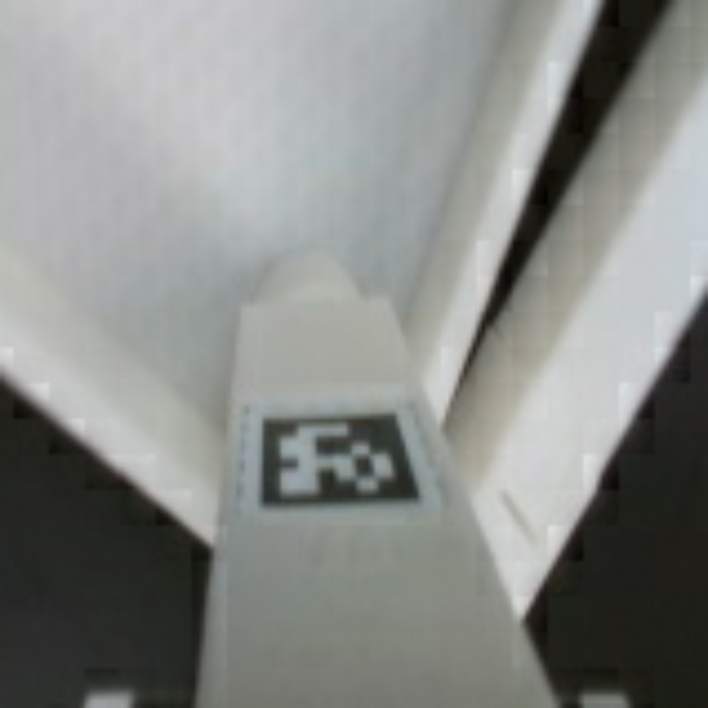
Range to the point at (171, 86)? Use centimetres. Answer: 16.2
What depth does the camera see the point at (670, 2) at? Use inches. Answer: 7.0
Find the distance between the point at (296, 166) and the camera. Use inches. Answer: 6.7
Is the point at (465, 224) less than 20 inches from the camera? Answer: Yes
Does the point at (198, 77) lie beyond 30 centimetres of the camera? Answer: No
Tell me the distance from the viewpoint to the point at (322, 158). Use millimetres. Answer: 170
